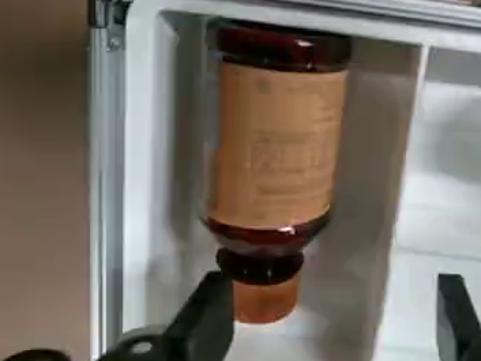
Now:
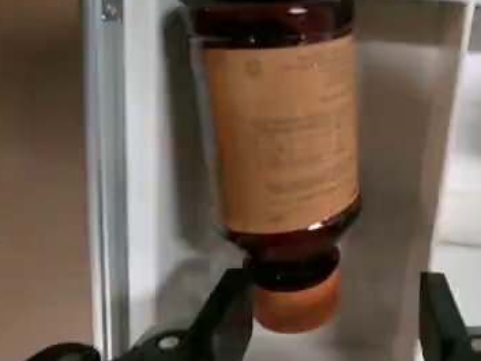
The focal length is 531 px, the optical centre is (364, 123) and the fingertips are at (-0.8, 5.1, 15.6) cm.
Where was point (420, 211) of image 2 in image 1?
[381, 221]
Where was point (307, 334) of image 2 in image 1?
[273, 324]
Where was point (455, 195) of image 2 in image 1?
[412, 207]
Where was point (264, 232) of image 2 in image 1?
[247, 226]
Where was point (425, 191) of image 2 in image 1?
[388, 202]
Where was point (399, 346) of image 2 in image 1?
[361, 338]
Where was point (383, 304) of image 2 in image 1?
[346, 300]
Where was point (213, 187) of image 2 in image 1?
[206, 184]
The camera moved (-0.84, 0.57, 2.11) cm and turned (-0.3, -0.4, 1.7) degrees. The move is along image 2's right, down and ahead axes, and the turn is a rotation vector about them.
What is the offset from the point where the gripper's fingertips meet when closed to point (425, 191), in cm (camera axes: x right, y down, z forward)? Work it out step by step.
Same point in image 1: (388, 202)
Lens distortion: small
Corrected for the turn = (388, 202) rotated by (0.3, 0.4, -1.7) degrees = (394, 198)
Disparity in x = 394 - 425 = -31 px
Pixels from centre = 394 - 364 = 30 px
Depth = (focal length × move right - pixels from centre × move ahead) / disparity = (531 × (-0.84) - 30 × 2.11) / (-31) = (-446.04 - 63.3) / (-31) = -509.34 / (-31) = 16.4 cm
Right of the camera = (x - centre x) × depth / focal length = (425 - 364) × 16.4 / 531 = 1.9 cm
Down from the camera = (y - centre y) × depth / focal length = (191 - 123) × 16.4 / 531 = 2.1 cm
Offset = (right, down, depth) - fingertips = (1.9, 2.1, 16.4) - (-0.8, 5.1, 15.6) = (2.7, -3.0, 0.8) cm
Would the fingertips close on that exact spot? no
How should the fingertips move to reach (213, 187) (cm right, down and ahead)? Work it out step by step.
Same point in image 1: (206, 184)
Lens distortion: small
Corrected for the turn = (206, 184) rotated by (0.3, 0.4, -1.7) degrees = (212, 186)
Disparity in x = 212 - 213 = -1 px, too small to triangulate
Depth ≈ 13.9 cm
Right of the camera = (x - centre x) × depth / focal length = (213 - 364) × 13.9 / 531 = -4.0 cm
Down from the camera = (y - centre y) × depth / focal length = (187 - 123) × 13.9 / 531 = 1.7 cm
Offset = (right, down, depth) - fingertips = (-4.0, 1.7, 13.9) - (-0.8, 5.1, 15.6) = (-3.2, -3.4, -1.7) cm
Would the fingertips close on that exact spot? no
